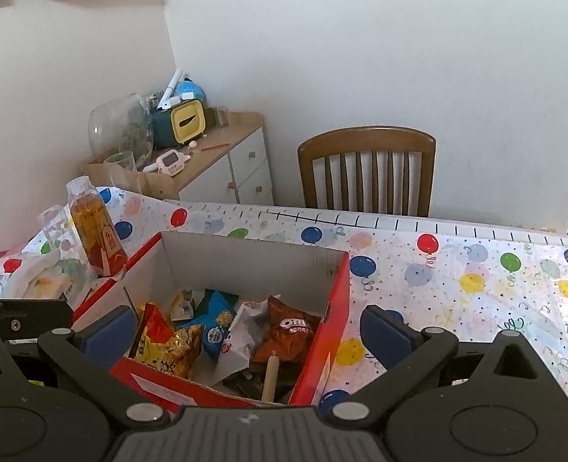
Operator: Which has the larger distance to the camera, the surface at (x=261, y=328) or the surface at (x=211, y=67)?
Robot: the surface at (x=211, y=67)
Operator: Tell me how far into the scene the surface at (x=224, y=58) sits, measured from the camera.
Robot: 47.4 inches
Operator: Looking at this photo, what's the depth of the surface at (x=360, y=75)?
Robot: 43.1 inches
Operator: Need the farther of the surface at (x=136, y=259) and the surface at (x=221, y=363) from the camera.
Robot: the surface at (x=136, y=259)
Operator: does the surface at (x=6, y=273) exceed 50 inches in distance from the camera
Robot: nope
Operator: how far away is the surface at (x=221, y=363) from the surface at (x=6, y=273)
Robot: 20.4 inches
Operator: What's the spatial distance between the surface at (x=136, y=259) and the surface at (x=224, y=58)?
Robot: 40.4 inches
